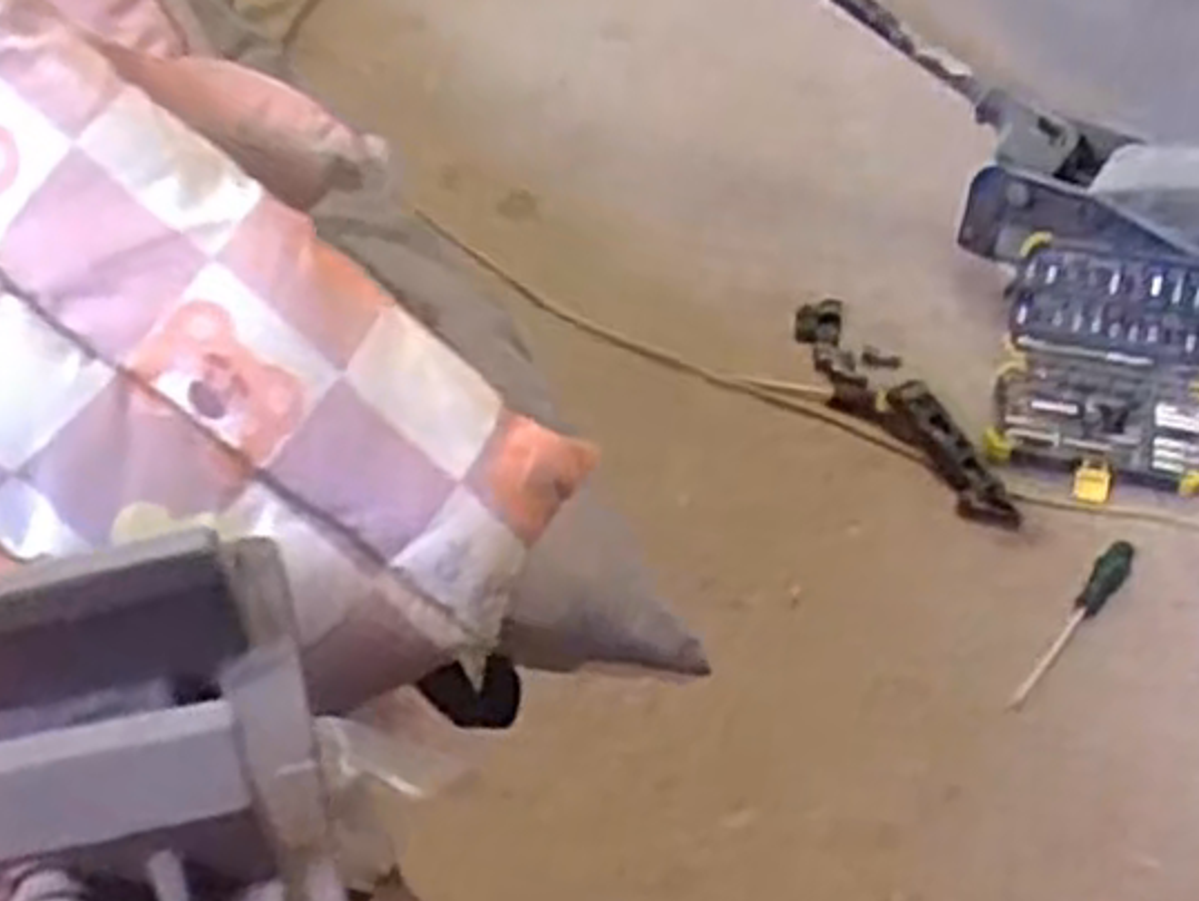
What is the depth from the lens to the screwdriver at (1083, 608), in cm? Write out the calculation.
Edge pixels: (1128, 541), (1016, 708)
Actual size across the view ~ 20.7 cm
Apparent size = sqrt((1128 - 1016)**2 + (708 - 541)**2) = 201 px
Focal length ~ 1530 px
Distance from the camera = focal length * actual size / apparent size = 1530 * 20.7 / 201 = 157.6 cm
